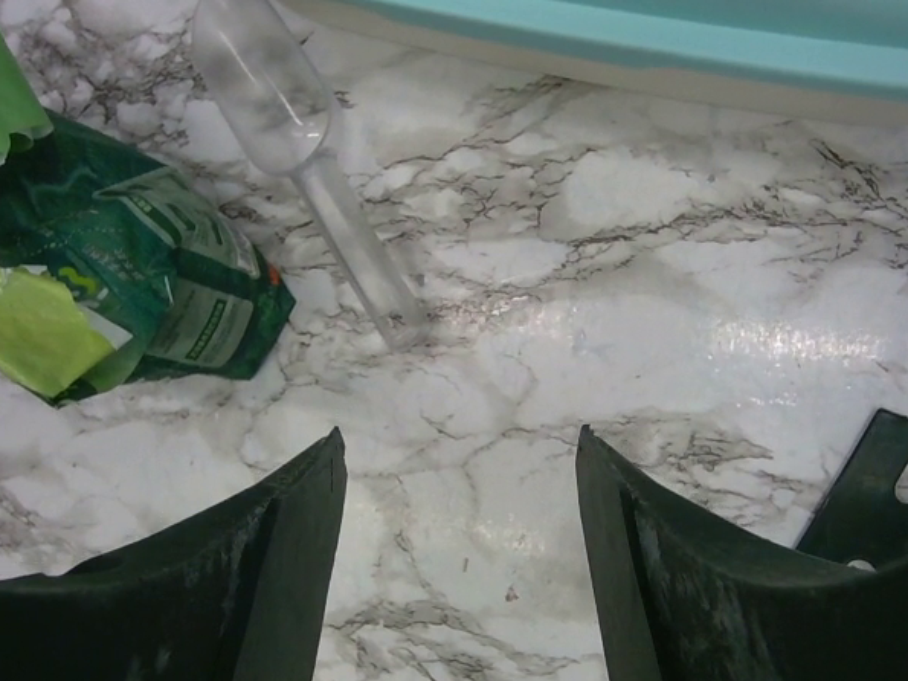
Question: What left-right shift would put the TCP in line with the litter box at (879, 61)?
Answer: right 14.0 centimeters

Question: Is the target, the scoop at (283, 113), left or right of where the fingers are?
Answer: left

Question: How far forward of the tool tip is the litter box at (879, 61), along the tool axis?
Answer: 12.6 centimeters

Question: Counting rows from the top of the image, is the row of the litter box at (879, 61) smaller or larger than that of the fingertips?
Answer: smaller

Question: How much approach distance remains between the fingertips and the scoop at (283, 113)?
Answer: 28.1 centimeters

